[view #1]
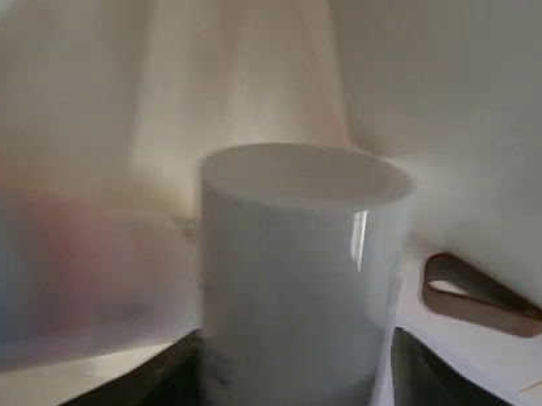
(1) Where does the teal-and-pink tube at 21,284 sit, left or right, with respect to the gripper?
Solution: Left, I think.
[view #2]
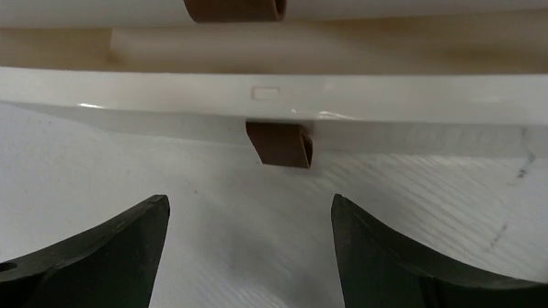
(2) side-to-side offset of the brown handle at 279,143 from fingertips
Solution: About 1.2 cm to the right, I think.
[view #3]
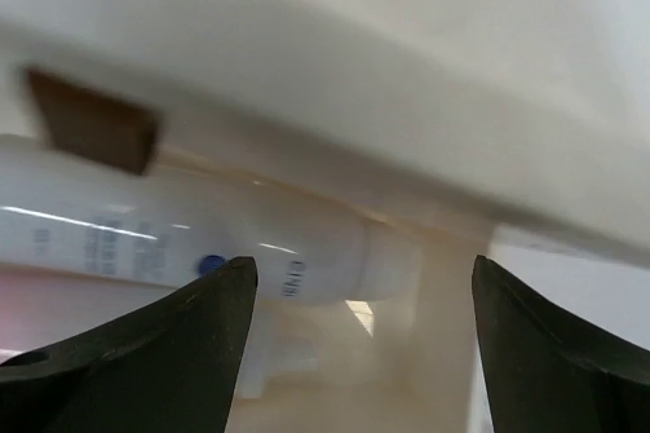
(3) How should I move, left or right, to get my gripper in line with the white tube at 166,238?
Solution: For the white tube at 166,238, it's left.
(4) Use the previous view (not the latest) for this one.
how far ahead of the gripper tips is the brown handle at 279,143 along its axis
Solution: Something like 1.1 cm.
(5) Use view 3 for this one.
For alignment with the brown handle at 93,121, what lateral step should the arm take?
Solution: My estimate is 5.4 cm to the left.
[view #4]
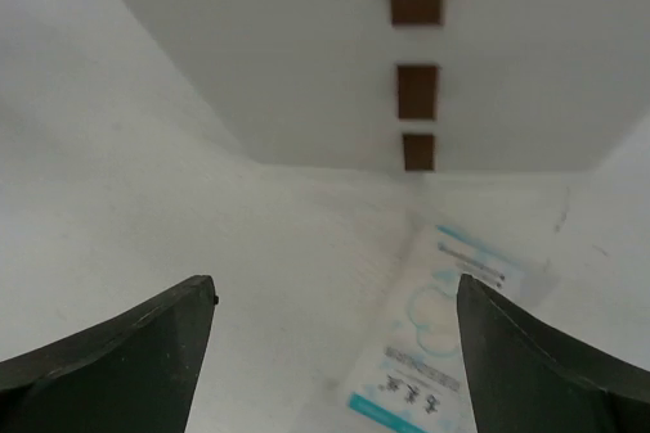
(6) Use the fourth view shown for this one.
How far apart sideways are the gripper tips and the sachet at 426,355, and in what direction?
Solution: For the sachet at 426,355: 5.3 cm to the right.
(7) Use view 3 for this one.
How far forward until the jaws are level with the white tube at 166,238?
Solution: That'd be 2.1 cm.
